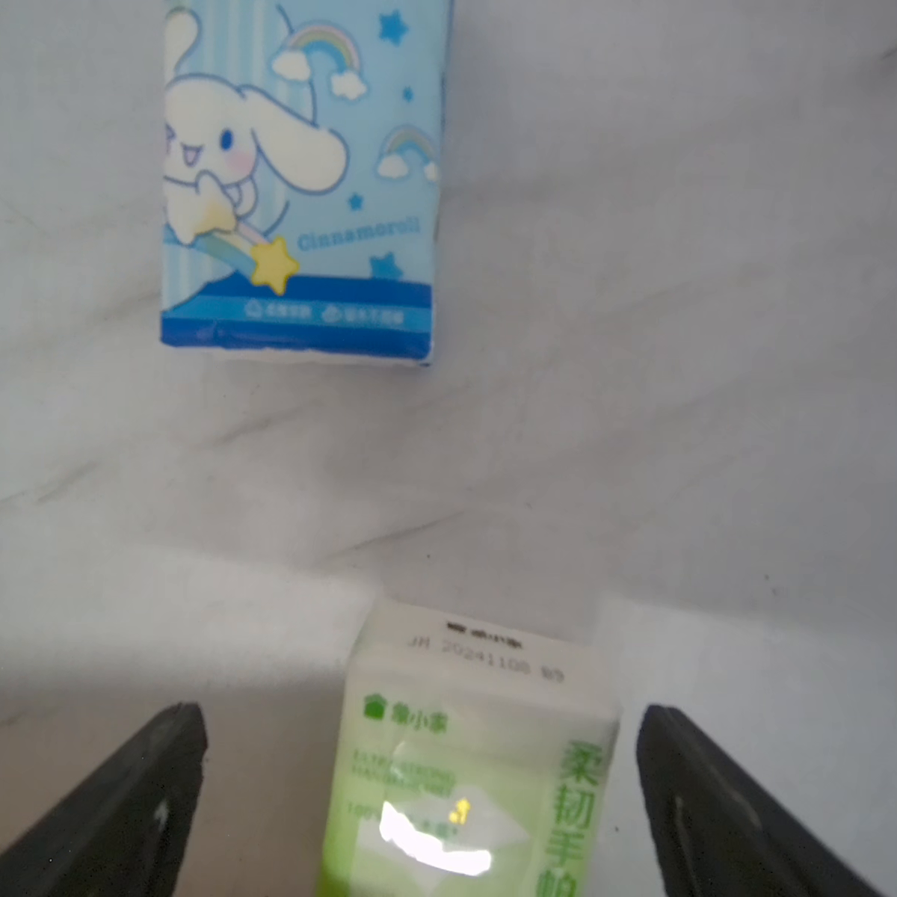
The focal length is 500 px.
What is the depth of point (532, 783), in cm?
9.6
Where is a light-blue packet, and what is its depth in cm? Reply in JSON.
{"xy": [303, 85], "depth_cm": 8.6}
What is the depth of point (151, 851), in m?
0.081
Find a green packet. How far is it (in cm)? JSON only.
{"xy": [482, 711], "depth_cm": 9.6}
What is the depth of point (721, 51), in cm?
10.7
